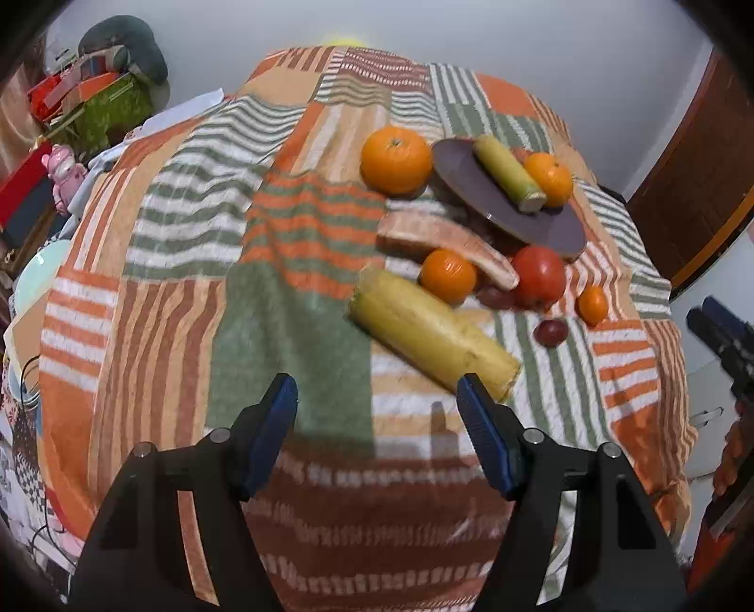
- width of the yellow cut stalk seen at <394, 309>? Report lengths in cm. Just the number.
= 3.7
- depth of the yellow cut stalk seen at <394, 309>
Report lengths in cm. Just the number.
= 15.6
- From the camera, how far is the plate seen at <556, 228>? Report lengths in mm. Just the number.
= 262
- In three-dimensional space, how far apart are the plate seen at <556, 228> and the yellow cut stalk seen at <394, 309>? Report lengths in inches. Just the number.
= 8.9
